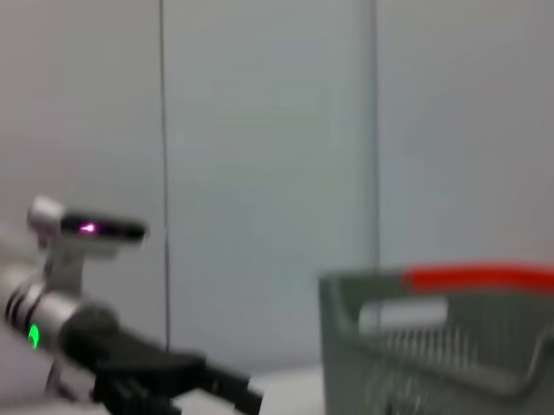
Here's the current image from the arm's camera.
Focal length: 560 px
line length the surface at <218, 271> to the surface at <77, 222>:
39 centimetres
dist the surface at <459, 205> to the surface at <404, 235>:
10 centimetres
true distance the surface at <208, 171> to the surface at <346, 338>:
49 centimetres
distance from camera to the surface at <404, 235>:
92 centimetres
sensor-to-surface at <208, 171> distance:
89 centimetres
